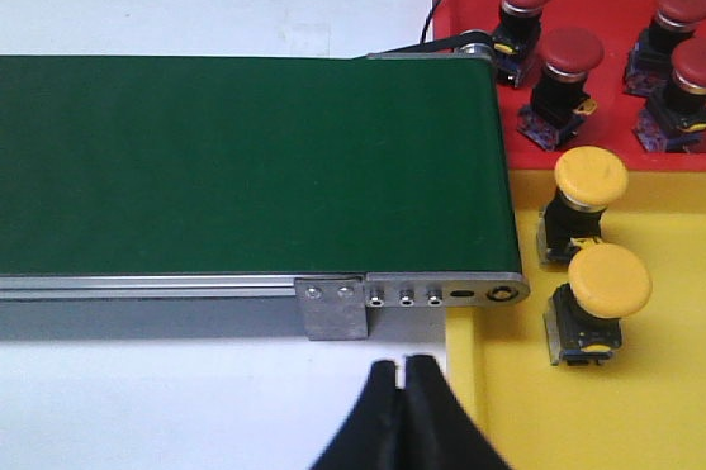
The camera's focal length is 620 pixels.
**Question:** need width of the yellow button @ x=610, y=279
Reply in plain English.
**Answer:** I'd say 37 millimeters.

**Question:** Work out how far the yellow button @ x=610, y=279 is from the yellow tray @ x=672, y=447. Reply in plain English.
**Answer:** That's roughly 104 millimeters.

